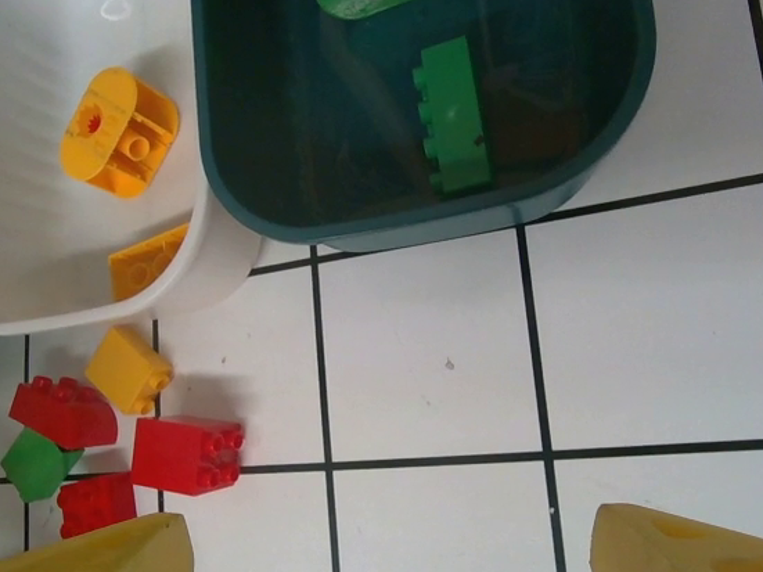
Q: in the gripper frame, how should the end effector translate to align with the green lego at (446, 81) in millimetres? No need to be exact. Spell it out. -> Right twenty-six millimetres; up sixty-seven millimetres.
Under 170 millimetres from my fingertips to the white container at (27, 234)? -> Nope.
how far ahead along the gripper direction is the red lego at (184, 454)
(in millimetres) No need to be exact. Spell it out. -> One hundred thirty-two millimetres.
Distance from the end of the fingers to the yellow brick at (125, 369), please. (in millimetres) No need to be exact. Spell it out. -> Two hundred thirty-six millimetres.
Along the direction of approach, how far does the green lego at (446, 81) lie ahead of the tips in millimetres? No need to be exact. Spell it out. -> One hundred seventy-four millimetres.
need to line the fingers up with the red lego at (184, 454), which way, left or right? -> Left.
